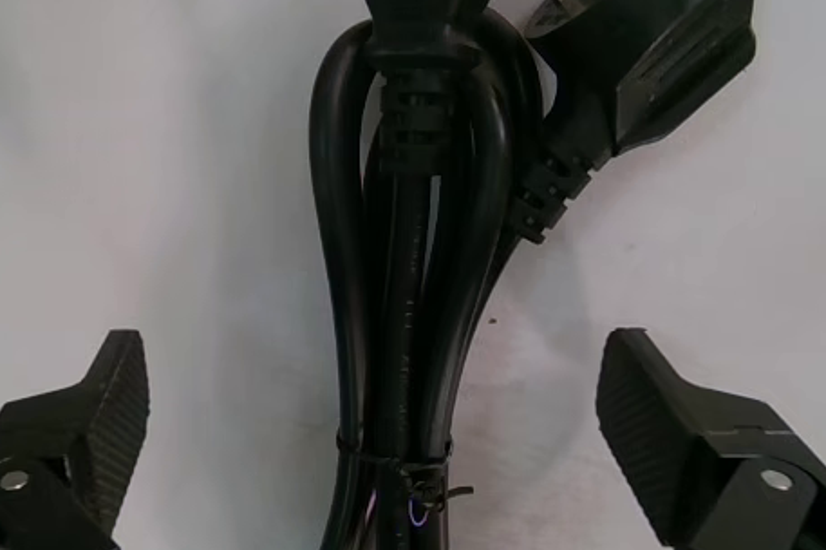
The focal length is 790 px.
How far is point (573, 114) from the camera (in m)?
0.136
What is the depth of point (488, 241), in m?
0.141
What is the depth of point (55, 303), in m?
0.198
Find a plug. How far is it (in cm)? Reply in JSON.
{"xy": [638, 29], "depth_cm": 12.5}
